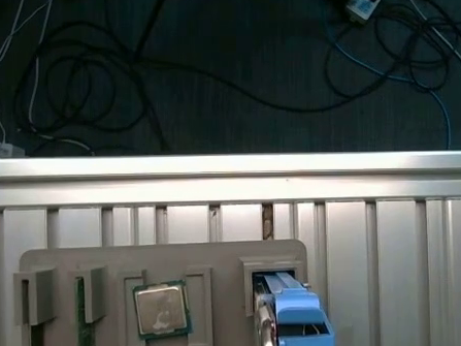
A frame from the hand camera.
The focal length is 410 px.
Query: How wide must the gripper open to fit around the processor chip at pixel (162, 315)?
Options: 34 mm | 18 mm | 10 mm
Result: 34 mm
